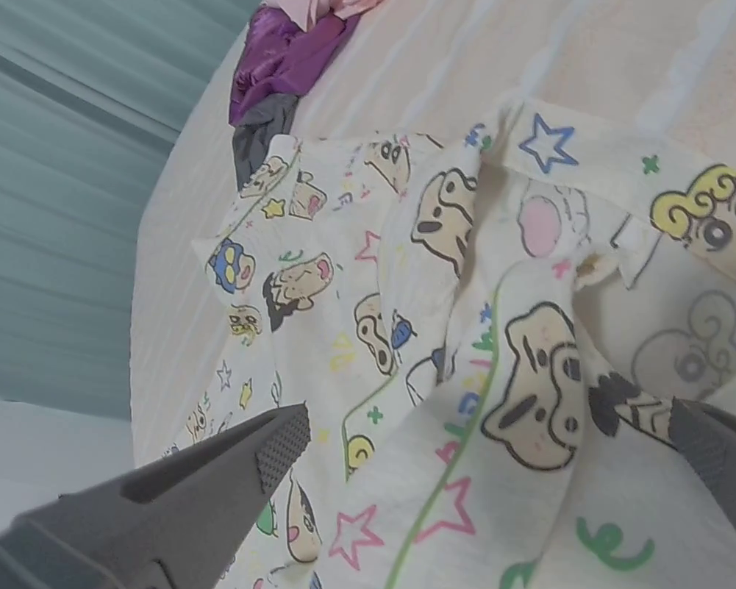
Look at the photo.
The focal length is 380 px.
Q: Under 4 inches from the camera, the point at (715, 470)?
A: Yes
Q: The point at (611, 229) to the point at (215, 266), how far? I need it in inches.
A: 11.3 inches
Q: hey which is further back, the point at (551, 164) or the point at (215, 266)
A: The point at (215, 266)
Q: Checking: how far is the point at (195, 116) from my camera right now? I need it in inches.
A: 39.9 inches
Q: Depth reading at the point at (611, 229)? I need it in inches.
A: 4.4 inches
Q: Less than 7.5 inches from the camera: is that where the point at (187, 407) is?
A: No
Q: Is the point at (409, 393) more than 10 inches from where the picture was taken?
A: No
